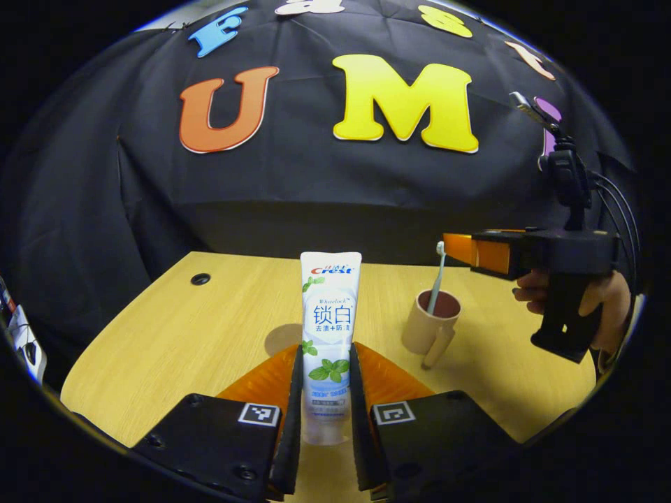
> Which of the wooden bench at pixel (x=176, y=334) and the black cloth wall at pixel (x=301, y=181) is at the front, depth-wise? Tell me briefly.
The wooden bench is closer to the camera.
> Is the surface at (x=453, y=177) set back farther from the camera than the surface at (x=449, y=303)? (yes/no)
yes
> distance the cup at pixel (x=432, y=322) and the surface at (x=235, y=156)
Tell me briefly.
About 59.5 cm apart.
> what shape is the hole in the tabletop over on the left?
small and round
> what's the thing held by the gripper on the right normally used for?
It's normally used for brushing teeth.
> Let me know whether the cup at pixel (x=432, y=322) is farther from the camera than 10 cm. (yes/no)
yes
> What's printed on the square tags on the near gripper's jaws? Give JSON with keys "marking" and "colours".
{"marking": "square fiducial-style code", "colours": ["black", "white"]}
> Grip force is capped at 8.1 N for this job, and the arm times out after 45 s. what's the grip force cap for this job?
The grip force cap is 8.1 N.
